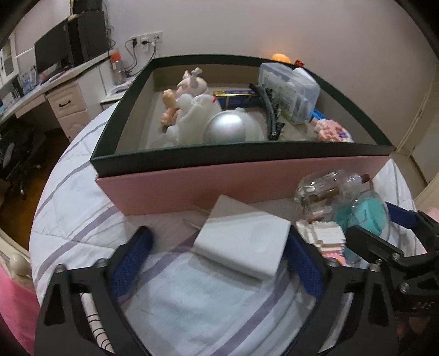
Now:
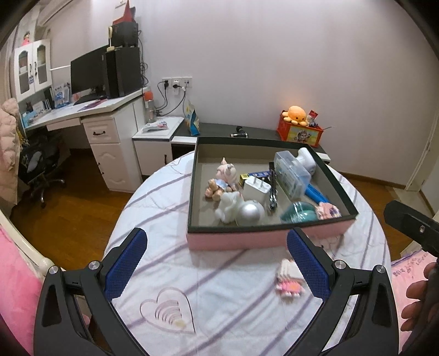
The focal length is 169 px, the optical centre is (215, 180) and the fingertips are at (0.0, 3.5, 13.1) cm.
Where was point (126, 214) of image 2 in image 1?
[53, 173]
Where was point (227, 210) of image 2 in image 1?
[186, 122]
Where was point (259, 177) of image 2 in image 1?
[243, 95]
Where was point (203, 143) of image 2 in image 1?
[160, 66]
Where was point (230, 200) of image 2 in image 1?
[191, 102]
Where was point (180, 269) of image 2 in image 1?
[107, 253]
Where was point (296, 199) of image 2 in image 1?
[301, 125]
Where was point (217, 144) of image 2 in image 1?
[179, 65]
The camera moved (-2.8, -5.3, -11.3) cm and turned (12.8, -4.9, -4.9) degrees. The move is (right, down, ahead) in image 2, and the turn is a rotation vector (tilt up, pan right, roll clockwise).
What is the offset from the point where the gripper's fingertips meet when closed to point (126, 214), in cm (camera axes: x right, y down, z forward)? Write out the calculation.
Match in image 1: (53, 173)
Lens distortion: too large to triangulate
Depth by eye ~ 26.2 cm
Right of the camera ~ -15.6 cm
Down from the camera ~ 5.9 cm
From the fingertips = (right, down, depth) - fingertips = (-15.6, 5.9, 26.2) - (0.0, 3.5, 13.1) = (-15.6, 2.4, 13.1) cm
Would closing now pinch that exact spot? no
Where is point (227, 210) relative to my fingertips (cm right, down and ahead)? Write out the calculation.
Match in image 1: (186, 122)
Lens distortion: small
Corrected for the turn = (186, 122) rotated by (-12.8, 4.9, 4.9) degrees = (205, 161)
Shift in y = 161 - 210 = -49 px
Pixels from centre = 161 - 180 = -19 px
Depth = (focal length * move down - pixels from centre * move ahead) / shift = (169 * (-5.3) - (-19) * (-11.3)) / (-49) = (-895.7 - 214.7) / (-49) = -1110.4 / (-49) = 22.7 cm
Right of the camera ~ 1.7 cm
Down from the camera ~ 4.2 cm
From the fingertips = (right, down, depth) - fingertips = (1.7, 4.2, 22.7) - (0.0, 3.5, 13.1) = (1.7, 0.7, 9.6) cm
Would closing now pinch that exact spot? no
